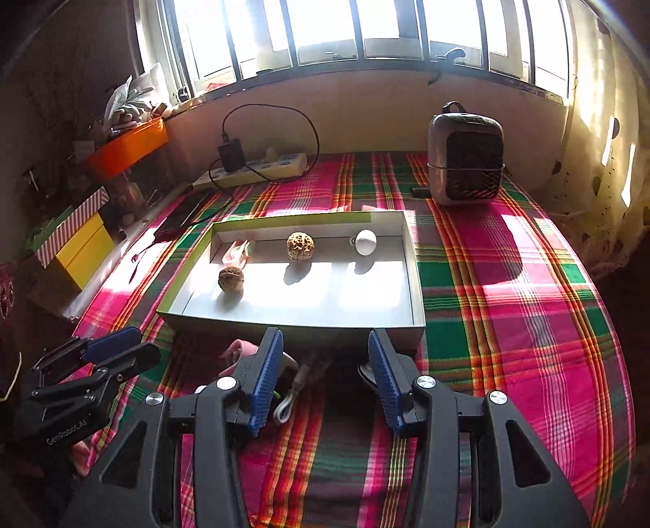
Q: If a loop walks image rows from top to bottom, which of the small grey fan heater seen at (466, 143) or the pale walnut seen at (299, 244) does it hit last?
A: the pale walnut
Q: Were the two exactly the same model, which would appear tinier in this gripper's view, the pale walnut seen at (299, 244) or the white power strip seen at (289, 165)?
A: the white power strip
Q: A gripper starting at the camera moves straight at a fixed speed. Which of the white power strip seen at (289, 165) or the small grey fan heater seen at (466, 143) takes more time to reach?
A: the white power strip
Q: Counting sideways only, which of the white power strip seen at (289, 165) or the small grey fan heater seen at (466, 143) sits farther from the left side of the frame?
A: the small grey fan heater
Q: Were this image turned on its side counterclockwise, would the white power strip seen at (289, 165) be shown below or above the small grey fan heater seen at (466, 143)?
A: below
